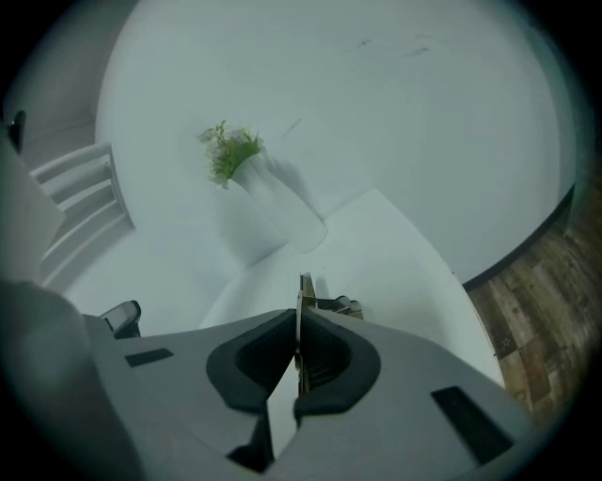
Depth to pixel (168,224), please. In cm, please. Approx. 58.5 cm.
Which has the lower depth value, pixel (198,250) or pixel (198,167)? Pixel (198,167).
please estimate depth for pixel (272,280)
In cm, please. Approx. 38.1 cm.
Has pixel (275,137) got more than 20 cm of space between it and the camera? Yes or no? Yes.
What distance separates pixel (272,280) from pixel (195,133)? In cm, please. Approx. 51.8 cm.
Which is the more faraway one, pixel (195,133) or pixel (413,136)? Pixel (195,133).
